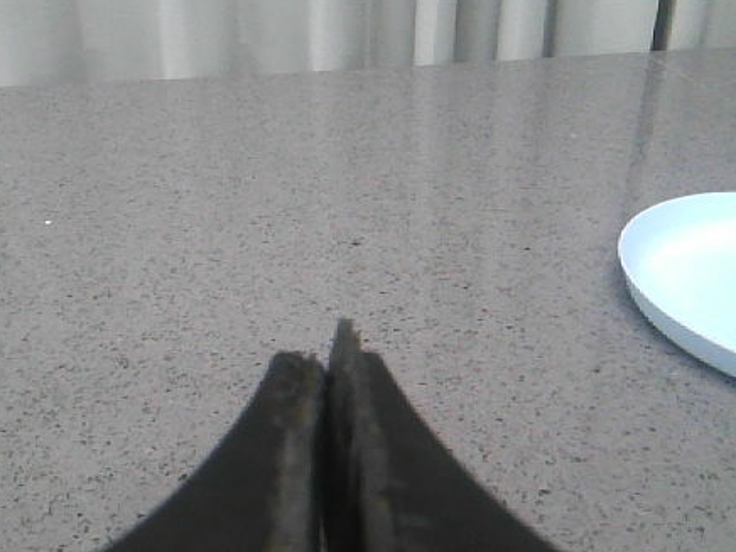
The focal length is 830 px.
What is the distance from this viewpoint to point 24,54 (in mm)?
716

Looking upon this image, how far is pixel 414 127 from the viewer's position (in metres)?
0.646

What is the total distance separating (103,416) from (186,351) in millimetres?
52

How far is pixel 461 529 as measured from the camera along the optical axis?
3.01 inches

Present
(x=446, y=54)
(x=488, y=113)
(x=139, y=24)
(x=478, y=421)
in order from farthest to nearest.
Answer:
(x=446, y=54) → (x=139, y=24) → (x=488, y=113) → (x=478, y=421)

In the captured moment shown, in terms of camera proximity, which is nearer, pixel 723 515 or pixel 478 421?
pixel 723 515

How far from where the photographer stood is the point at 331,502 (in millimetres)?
108

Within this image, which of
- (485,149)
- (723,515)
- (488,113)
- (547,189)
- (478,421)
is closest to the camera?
(723,515)

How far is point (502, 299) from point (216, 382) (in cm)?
15.3

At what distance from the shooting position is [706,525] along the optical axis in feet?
1.011

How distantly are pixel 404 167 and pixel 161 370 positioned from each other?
262mm

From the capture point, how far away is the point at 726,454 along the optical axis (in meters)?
0.338

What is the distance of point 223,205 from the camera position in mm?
524

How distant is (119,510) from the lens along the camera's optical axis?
306mm

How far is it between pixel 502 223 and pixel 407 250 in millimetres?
68

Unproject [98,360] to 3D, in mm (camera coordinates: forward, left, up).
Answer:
(383, 125, -39)

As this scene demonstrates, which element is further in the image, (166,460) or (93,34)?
(93,34)

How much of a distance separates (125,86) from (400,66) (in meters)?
0.261

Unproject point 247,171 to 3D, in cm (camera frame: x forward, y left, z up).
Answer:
(56.9, 8.4, 7.3)

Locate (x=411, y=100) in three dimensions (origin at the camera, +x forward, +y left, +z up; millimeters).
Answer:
(702, -37, 150)

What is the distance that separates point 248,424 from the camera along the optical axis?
0.097 meters

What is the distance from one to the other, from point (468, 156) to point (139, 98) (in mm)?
298
